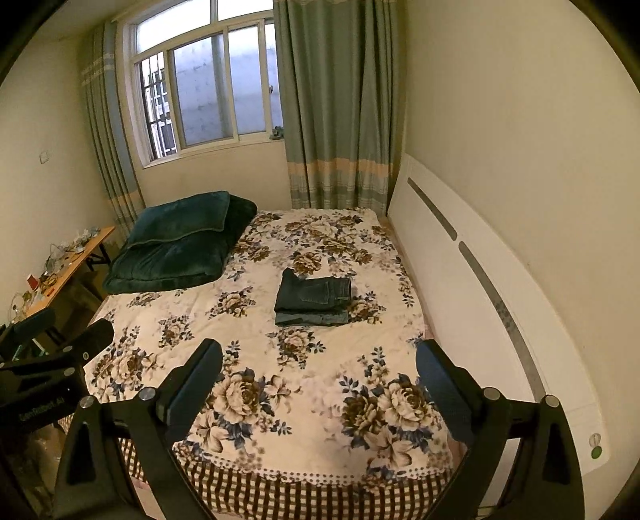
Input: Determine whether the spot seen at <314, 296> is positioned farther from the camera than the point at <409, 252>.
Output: No
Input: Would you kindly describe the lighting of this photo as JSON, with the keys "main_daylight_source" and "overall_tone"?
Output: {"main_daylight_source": "window", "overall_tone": "warm"}
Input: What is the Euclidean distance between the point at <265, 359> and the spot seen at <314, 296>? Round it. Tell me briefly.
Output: 32cm
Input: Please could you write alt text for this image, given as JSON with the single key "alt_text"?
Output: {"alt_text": "A bedroom seen from above black robotic grippers, with a floral-covered bed holding folded dark green fabric, a white headboard, and a window with green curtains."}
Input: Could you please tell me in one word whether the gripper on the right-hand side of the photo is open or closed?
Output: Open
